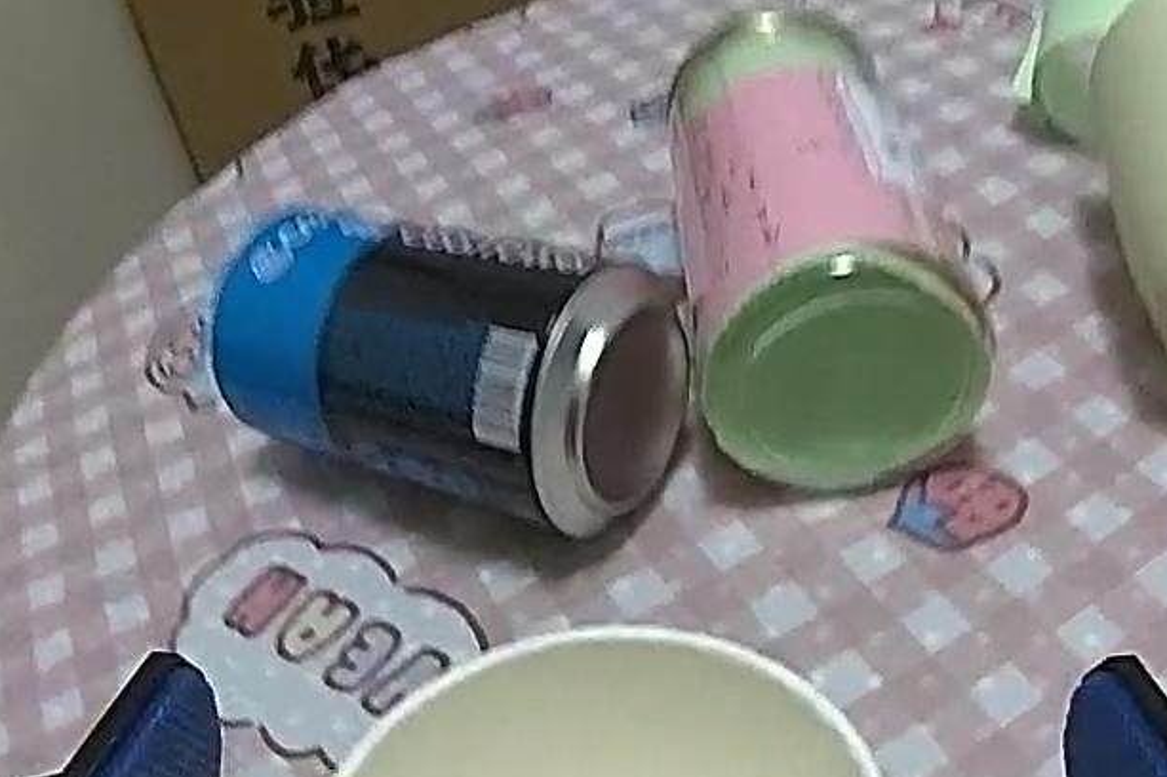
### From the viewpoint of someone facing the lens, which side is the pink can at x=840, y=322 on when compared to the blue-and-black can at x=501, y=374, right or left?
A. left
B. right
A

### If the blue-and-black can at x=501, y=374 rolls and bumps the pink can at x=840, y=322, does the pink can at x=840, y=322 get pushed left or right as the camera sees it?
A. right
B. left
A

